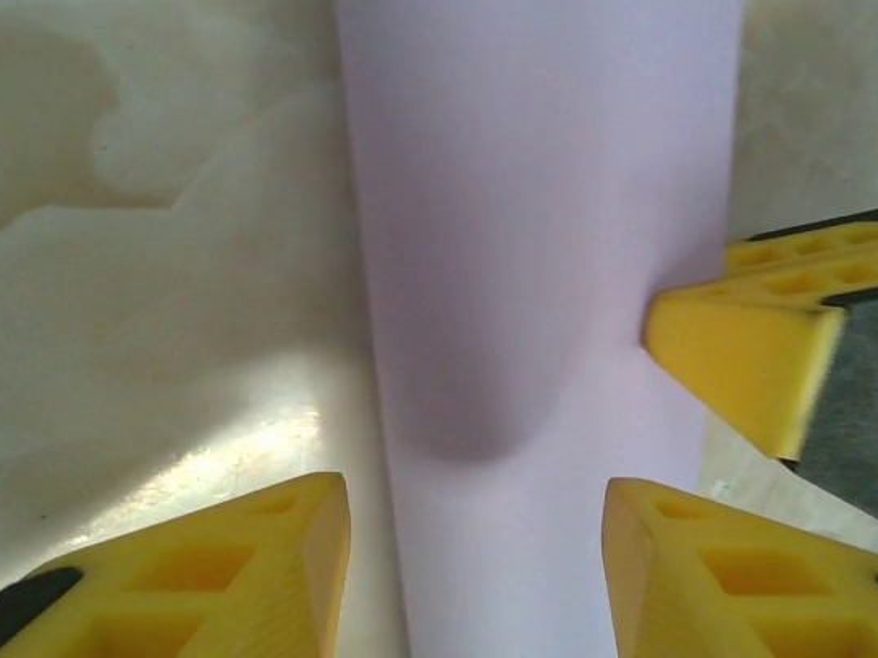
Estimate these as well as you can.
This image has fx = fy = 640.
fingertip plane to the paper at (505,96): 5.0 centimeters
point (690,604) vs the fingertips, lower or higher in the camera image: lower
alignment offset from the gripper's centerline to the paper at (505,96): 0.5 centimeters right, 5.0 centimeters up
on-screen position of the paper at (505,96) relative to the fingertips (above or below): above
